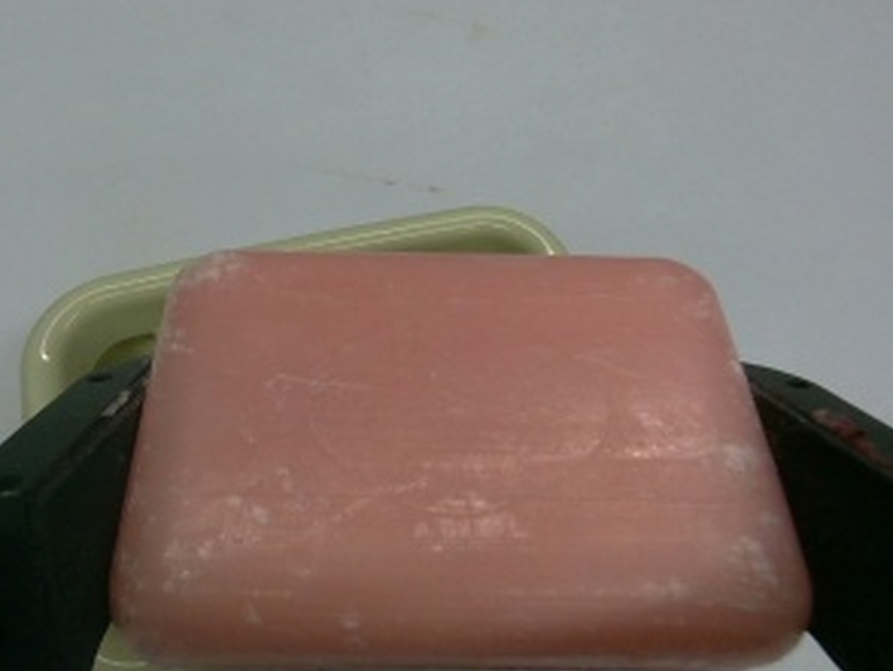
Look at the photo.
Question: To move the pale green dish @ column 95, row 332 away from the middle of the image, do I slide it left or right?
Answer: left

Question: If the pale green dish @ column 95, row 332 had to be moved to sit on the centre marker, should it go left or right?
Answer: right

